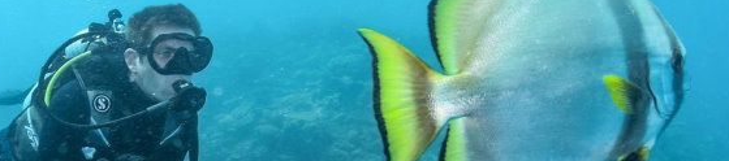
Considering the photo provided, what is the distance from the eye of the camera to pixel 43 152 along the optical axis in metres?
3.51

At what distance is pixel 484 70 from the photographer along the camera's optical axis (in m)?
0.81

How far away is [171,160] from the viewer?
3.73 m

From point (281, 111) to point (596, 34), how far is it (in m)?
11.6

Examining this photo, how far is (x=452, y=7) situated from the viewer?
82 cm

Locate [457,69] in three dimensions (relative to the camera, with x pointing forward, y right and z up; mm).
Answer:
(825, 115, 14)

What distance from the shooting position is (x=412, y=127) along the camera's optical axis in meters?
0.75

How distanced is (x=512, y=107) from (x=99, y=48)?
3506 millimetres

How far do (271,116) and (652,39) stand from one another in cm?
1125

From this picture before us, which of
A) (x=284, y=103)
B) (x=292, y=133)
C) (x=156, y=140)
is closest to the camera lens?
(x=156, y=140)

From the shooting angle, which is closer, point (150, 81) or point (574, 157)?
point (574, 157)

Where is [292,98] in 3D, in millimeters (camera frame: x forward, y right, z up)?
(13036, -1460, -357)

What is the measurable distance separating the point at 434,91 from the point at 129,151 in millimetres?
3027

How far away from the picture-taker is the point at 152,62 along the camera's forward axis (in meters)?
3.58

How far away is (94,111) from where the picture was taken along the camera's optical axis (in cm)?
344

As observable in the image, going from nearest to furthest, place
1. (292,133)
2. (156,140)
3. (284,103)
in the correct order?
(156,140) < (292,133) < (284,103)

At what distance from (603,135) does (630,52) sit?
0.10 m

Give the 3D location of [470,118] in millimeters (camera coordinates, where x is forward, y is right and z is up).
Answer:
(811, 128, -47)

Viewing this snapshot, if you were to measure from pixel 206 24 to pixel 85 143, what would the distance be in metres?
34.8

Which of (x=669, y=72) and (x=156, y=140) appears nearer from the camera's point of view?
(x=669, y=72)

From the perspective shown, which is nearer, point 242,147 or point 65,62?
point 65,62

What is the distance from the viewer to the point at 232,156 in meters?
10.6

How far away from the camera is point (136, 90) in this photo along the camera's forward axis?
3671 millimetres
